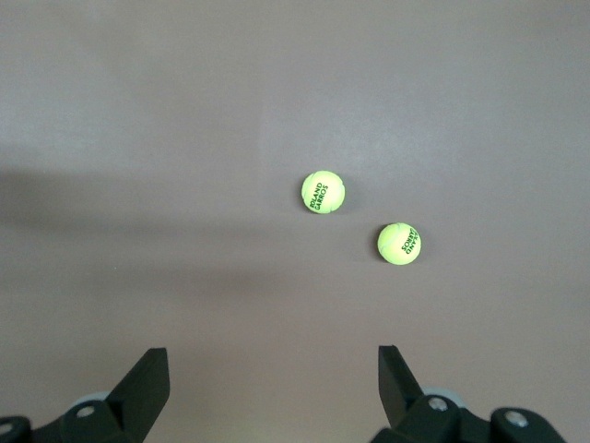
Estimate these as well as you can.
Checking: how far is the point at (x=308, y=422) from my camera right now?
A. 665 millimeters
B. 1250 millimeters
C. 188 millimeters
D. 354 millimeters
A
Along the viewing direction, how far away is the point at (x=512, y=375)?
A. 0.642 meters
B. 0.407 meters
A
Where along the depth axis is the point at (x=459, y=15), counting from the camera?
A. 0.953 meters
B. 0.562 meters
B
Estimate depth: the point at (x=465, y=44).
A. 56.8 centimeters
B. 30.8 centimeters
A
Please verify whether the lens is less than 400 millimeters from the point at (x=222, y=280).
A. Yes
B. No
B
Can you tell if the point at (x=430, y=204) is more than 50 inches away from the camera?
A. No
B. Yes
A
